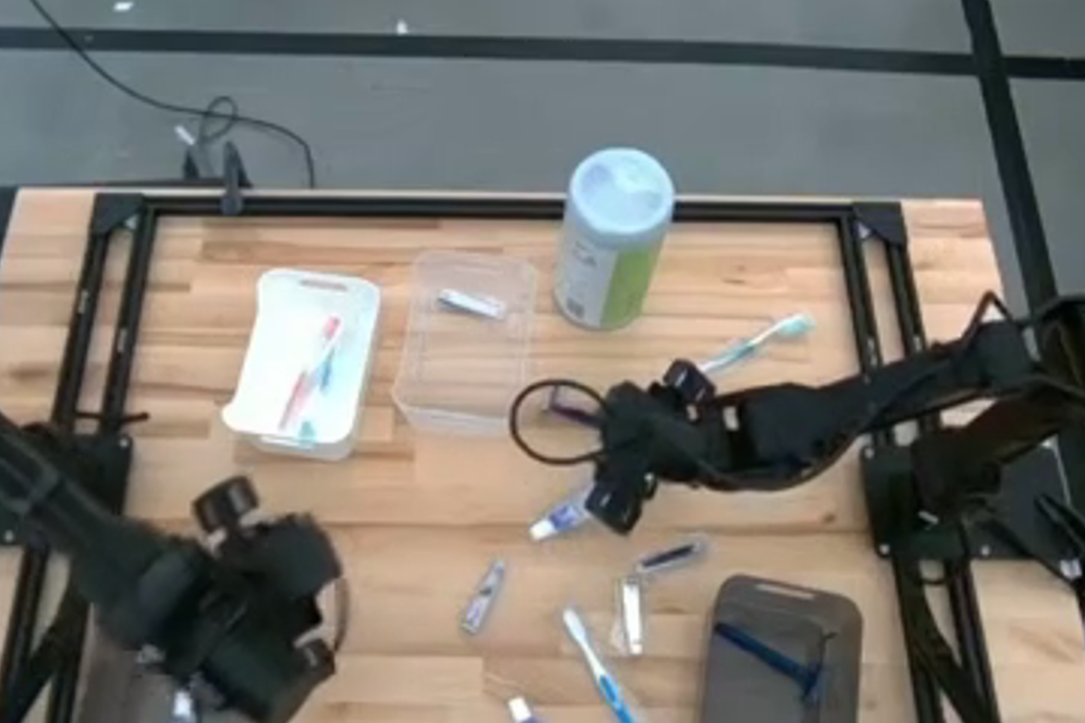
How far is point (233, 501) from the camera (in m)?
0.78
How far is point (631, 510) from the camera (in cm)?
92.9
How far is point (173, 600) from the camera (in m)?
0.61
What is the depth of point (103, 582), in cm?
60.6
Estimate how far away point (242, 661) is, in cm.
64.3
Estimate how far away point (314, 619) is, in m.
0.79
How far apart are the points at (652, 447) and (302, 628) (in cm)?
32.0
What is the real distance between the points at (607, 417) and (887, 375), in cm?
25.6
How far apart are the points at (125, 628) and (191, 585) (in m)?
0.05
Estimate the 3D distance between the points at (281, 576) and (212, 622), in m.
0.09
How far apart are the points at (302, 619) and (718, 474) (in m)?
0.36
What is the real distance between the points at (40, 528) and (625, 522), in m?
0.53
